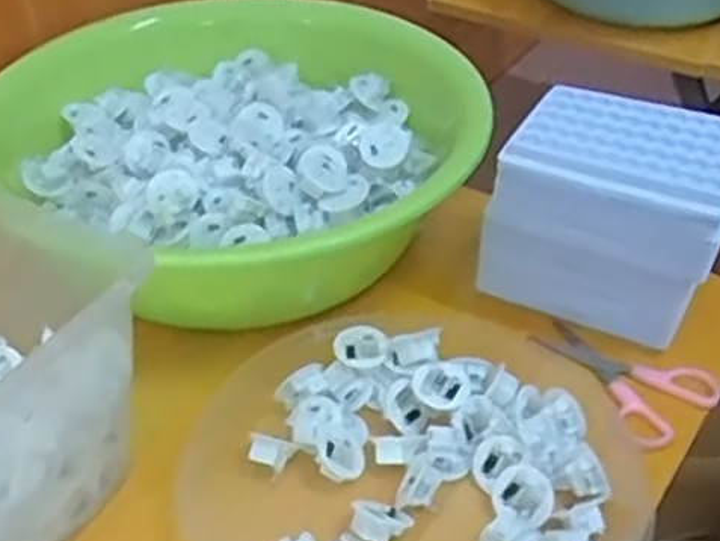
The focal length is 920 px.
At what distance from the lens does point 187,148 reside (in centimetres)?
61.4

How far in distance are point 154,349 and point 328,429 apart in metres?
0.139

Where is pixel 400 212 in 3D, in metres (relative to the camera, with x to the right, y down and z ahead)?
(0.024, -0.034, 0.536)

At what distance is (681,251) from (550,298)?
0.102 m

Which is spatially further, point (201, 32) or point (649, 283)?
point (201, 32)

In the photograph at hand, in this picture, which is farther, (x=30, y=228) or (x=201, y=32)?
(x=201, y=32)

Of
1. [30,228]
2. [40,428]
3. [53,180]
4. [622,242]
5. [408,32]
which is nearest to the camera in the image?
[40,428]

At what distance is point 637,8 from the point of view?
945 mm

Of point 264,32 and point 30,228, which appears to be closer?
point 30,228

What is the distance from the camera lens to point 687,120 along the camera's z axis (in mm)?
546

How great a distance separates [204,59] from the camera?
72.6cm

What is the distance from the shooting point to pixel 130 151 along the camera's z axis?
621 mm

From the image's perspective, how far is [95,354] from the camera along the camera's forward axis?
0.448m

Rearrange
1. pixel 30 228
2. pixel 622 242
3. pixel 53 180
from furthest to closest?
pixel 53 180
pixel 622 242
pixel 30 228

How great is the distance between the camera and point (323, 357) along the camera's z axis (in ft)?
1.804

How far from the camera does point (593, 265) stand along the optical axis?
0.552m

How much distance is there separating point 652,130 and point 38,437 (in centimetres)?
37.5

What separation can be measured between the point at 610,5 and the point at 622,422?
1.796ft

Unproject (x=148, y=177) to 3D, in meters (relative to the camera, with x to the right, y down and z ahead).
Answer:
(-0.139, -0.061, 0.601)

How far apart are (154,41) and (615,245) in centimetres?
38.3

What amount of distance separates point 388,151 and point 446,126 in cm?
7.7

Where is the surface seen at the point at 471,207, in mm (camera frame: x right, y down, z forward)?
(82, -46, 681)

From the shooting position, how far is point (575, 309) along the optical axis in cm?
59.3
